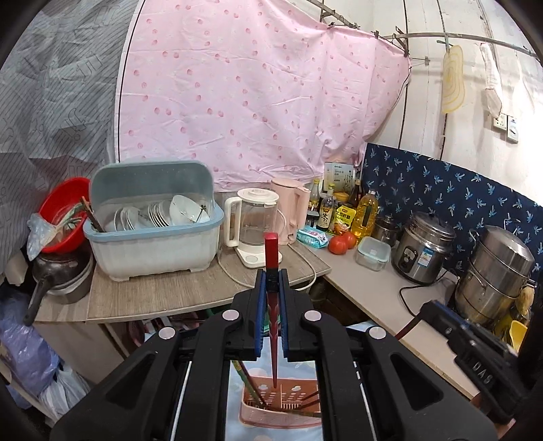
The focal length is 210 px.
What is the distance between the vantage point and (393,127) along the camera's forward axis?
104.5 cm

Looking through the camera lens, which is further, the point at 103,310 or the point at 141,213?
the point at 141,213

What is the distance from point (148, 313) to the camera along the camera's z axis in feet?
1.366

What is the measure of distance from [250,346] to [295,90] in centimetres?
94.5

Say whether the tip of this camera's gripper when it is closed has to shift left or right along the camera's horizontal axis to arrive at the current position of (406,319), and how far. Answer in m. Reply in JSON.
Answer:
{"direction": "right", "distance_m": 0.446}

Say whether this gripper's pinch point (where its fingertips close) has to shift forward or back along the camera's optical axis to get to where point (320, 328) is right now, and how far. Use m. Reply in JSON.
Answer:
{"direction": "back", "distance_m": 0.061}

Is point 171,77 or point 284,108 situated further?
point 284,108

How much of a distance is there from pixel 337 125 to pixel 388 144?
40.4 cm

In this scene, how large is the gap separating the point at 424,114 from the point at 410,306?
1.033 m

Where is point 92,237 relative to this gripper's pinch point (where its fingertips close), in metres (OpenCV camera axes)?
(-0.437, 0.007, 0.236)

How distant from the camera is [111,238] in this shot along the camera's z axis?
0.389 metres

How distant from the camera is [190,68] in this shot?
1.729 feet

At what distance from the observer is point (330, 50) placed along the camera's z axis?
77.3 centimetres

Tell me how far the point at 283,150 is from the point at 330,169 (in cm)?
36.9

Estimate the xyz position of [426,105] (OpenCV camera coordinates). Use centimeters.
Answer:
(89.1, -66.2, 81.5)

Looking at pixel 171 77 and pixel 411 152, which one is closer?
pixel 171 77

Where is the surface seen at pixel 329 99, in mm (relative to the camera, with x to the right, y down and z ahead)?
(290, -613, 907)

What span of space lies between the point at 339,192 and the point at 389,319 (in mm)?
791

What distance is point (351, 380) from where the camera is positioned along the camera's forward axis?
44 mm

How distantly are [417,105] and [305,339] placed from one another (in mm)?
1365

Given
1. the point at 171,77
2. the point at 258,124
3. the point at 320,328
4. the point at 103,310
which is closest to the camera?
the point at 320,328

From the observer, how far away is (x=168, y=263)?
52.4 cm

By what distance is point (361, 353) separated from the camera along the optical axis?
2.45 inches

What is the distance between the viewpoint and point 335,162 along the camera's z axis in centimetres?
113.2

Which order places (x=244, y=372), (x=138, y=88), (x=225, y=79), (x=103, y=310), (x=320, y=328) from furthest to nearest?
(x=225, y=79), (x=138, y=88), (x=103, y=310), (x=244, y=372), (x=320, y=328)

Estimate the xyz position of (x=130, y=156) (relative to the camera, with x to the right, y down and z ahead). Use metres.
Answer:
(-0.477, -0.216, 0.563)

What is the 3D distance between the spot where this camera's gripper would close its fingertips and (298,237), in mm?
817
